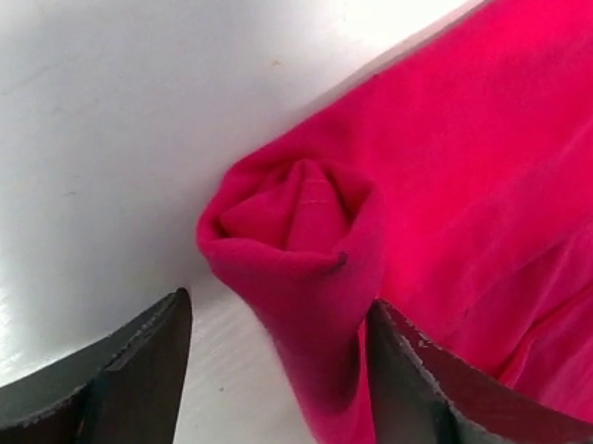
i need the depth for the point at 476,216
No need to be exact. Looks like 0.18 m.
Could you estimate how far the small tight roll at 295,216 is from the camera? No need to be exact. Estimated at 0.14 m.
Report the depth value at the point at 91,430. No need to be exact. Close to 0.08 m.
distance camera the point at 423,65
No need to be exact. Around 0.15 m.
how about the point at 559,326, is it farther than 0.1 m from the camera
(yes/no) yes
